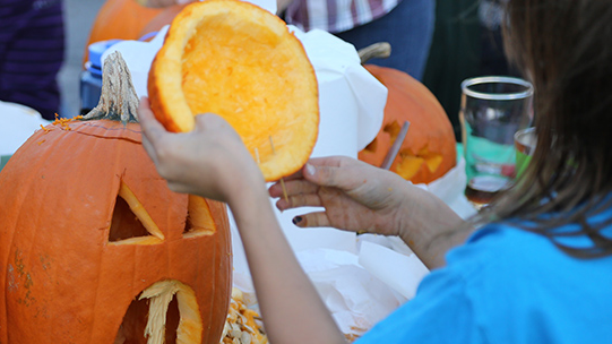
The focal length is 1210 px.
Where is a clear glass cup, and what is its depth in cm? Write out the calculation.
Location: (492, 131)
Edges: (481, 205), (501, 76)
Apparent size = √((501 - 481)² + (205 - 76)²) = 131 px
True size ≈ 14.5 cm
Depth = focal length × true size / apparent size = 1210 × 14.5 / 131 = 133.9 cm
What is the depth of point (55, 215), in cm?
88.0
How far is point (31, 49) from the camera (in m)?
1.754
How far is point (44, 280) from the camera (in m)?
0.886
